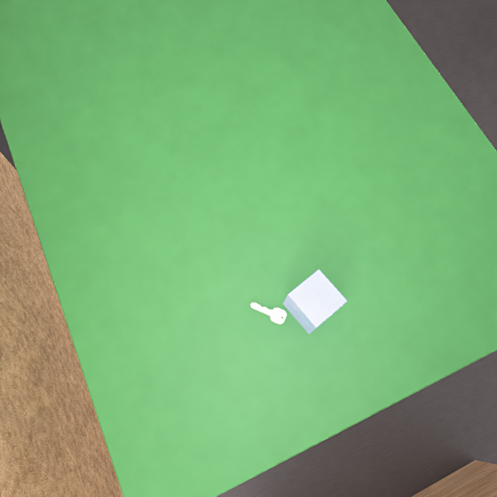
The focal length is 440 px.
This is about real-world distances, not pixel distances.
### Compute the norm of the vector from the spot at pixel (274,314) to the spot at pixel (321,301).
8.1cm

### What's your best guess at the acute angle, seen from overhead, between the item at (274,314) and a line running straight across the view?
23°

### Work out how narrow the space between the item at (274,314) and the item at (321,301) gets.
0.6cm

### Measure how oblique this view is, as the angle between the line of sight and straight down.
20°

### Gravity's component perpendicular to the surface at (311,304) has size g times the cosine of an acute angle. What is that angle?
0°

